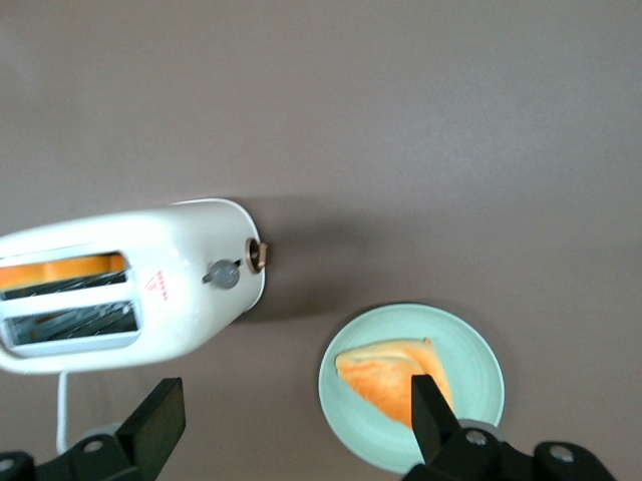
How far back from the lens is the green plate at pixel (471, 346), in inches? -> approx. 16.5 in
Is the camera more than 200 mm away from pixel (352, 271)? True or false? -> true
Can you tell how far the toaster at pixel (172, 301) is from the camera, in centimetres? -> approx. 30.0 cm
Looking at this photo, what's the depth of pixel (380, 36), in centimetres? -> approx. 40.0 cm
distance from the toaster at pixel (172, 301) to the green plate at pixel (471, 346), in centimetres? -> approx. 31.1 cm
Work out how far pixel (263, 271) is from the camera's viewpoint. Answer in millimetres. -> approx. 440 mm
